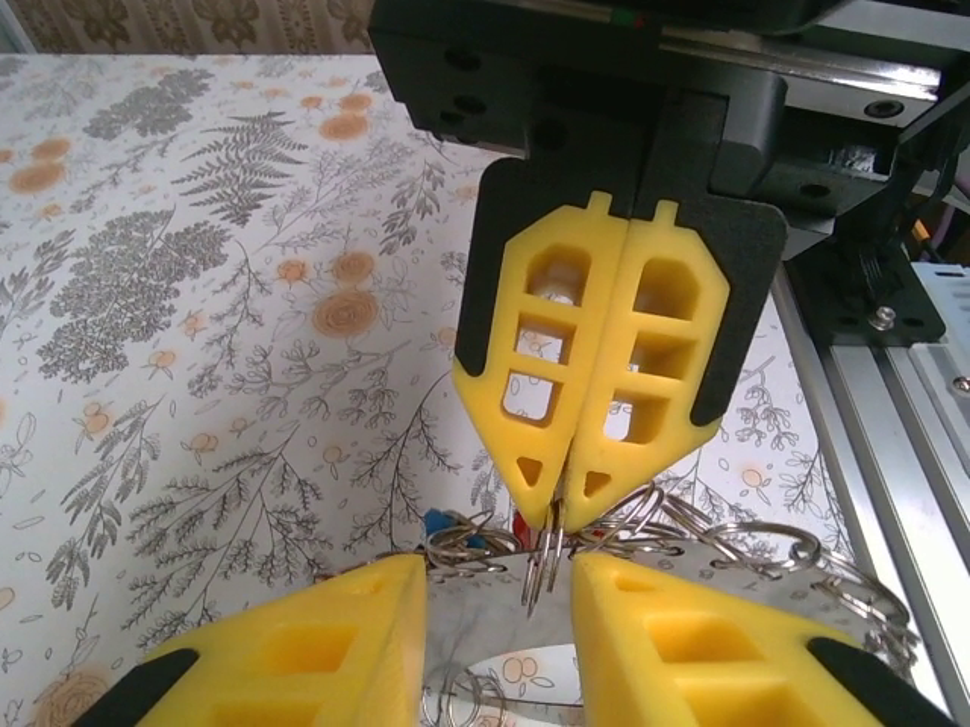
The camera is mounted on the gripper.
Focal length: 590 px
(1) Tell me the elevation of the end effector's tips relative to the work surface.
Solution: The tips are 6.3 in up.
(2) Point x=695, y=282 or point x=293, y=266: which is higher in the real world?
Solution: Point x=695, y=282 is higher.
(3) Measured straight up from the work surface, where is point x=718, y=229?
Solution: It's 7.5 in up.
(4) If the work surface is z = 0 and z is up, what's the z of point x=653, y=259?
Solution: It's 7.3 in up.
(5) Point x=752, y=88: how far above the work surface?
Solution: Its height is 8.1 in.
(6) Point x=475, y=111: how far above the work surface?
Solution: Its height is 7.6 in.
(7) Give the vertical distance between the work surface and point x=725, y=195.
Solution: Its height is 7.6 in.
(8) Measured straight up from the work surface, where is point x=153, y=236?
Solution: It's 0.0 in up.
